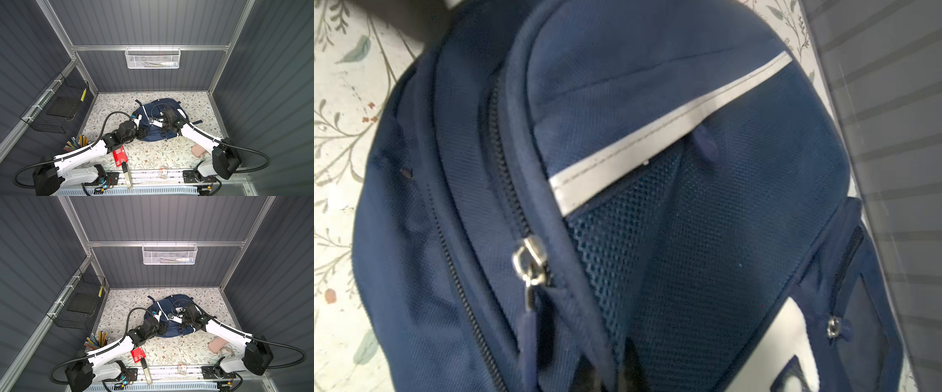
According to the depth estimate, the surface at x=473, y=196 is 90 millimeters from the camera.
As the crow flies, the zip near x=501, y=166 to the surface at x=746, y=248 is 115 millimeters.
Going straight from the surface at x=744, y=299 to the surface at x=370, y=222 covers 167 millimeters.
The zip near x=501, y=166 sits 77 millimeters from the camera.
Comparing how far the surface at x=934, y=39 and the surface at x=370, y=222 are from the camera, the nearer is the surface at x=370, y=222.
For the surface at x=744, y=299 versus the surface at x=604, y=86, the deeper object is the surface at x=744, y=299.
